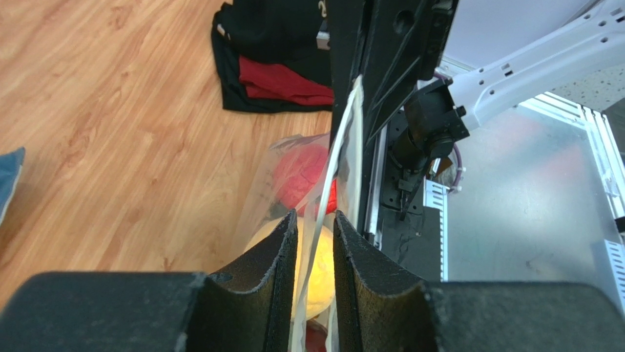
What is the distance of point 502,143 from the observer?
0.627 m

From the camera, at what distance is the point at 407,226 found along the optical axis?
0.479m

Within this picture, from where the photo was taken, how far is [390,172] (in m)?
0.510

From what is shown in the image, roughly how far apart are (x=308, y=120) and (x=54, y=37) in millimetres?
389

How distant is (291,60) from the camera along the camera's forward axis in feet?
1.695

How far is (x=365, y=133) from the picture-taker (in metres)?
0.163

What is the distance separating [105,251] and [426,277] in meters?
0.411

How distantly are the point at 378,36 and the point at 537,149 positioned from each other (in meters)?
0.669

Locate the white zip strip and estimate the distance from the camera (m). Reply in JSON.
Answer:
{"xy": [335, 153], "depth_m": 0.154}

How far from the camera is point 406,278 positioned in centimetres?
7.6

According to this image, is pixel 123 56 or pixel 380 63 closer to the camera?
pixel 380 63

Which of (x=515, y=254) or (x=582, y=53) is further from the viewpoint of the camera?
(x=515, y=254)

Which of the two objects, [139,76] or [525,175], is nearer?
[139,76]

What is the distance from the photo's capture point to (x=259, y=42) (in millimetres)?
478

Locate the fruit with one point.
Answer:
[324, 273]

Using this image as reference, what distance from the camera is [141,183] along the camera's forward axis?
402mm

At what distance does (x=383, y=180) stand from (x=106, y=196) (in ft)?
1.248

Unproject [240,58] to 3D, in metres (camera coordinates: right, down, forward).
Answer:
(-0.121, -0.191, 0.503)

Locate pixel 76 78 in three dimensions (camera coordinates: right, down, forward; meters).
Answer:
(-0.337, -0.141, 0.439)
